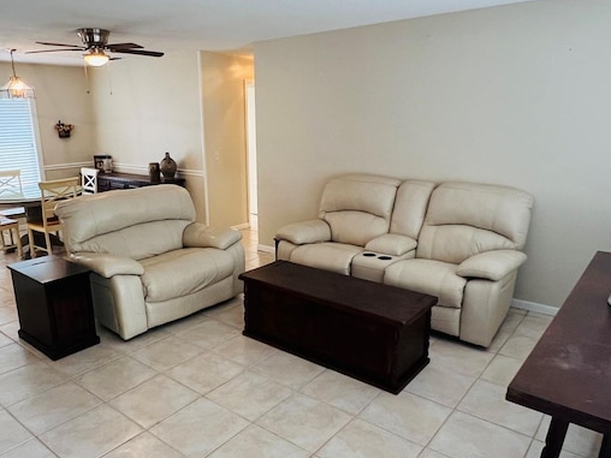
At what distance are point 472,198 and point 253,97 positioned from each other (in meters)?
3.84

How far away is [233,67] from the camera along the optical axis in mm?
6124

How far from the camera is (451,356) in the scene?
3226 mm

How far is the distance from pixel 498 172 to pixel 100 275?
323cm

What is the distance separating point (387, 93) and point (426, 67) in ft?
1.31

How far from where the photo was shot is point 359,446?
90.7 inches

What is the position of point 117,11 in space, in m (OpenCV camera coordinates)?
(-1.42, -1.64, 3.44)

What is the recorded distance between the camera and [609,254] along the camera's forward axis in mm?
2827

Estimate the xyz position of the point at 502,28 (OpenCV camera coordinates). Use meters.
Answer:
(1.51, -1.54, 3.70)

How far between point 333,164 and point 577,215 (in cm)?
220

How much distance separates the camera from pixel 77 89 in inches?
284

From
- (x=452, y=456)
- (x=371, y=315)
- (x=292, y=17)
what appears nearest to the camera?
(x=452, y=456)

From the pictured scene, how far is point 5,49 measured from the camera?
5209 millimetres

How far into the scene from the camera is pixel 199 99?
585cm

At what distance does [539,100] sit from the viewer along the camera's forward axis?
11.9 feet

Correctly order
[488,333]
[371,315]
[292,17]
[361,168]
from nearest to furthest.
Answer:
[371,315], [488,333], [292,17], [361,168]

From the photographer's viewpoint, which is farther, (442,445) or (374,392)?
(374,392)

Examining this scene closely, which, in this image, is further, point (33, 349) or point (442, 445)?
point (33, 349)

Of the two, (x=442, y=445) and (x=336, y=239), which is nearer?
(x=442, y=445)

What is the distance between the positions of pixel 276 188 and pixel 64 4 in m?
2.75

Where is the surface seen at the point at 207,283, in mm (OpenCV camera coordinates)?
(-807, 445, 3744)

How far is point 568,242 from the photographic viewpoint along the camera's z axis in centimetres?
370

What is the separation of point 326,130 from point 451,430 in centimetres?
318
